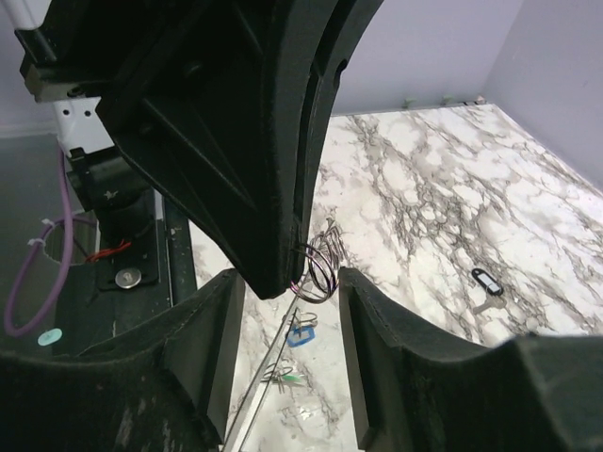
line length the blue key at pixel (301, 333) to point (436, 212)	30.3 cm.
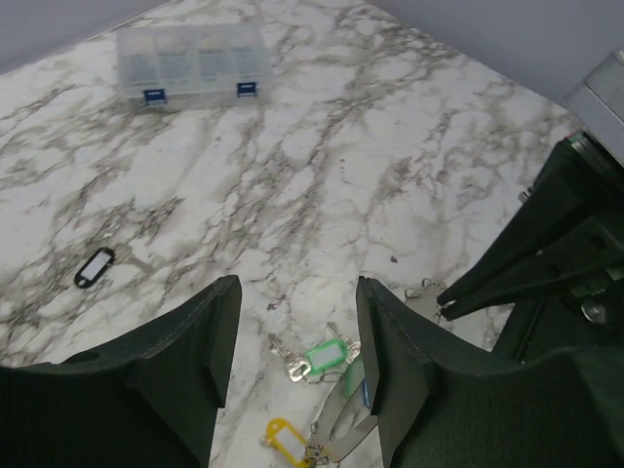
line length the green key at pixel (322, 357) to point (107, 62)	52.0 cm.
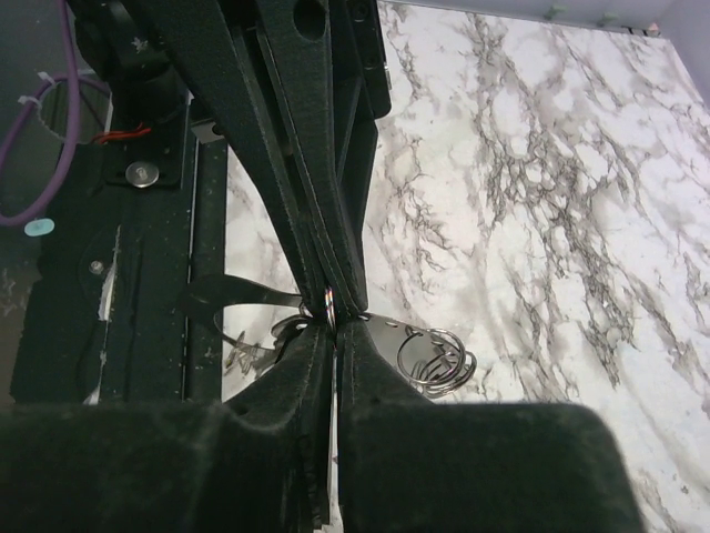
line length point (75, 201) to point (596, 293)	53.6 cm.
